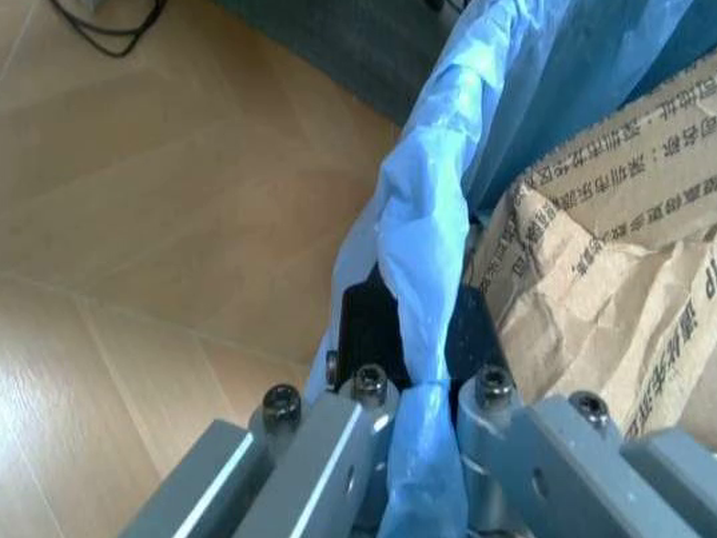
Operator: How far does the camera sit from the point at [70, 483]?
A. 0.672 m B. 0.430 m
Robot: A
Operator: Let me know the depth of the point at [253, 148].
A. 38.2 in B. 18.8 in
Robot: A
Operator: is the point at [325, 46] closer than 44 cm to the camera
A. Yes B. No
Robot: B
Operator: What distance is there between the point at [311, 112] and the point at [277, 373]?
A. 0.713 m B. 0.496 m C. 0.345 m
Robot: B
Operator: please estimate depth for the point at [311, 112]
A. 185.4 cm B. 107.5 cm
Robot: B
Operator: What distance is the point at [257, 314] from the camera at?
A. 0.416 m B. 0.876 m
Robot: B
